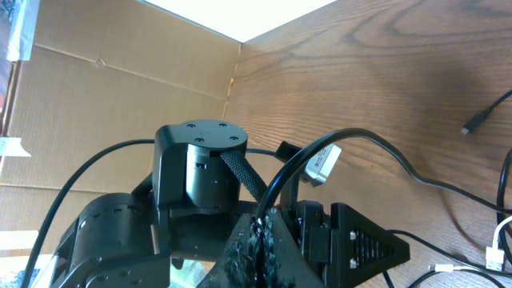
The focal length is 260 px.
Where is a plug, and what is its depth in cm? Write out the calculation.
Location: (494, 254)
Endpoints: (494, 246), (494, 270)
Size in pixels = 270 - 246 = 24 px
Physical size ≈ 2.5 cm
Depth = focal length × physical size / size in pixels = 260 × 2.5 / 24 = 27.1 cm
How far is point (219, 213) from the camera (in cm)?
19.8
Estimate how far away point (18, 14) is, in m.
0.650
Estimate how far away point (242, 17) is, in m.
0.760
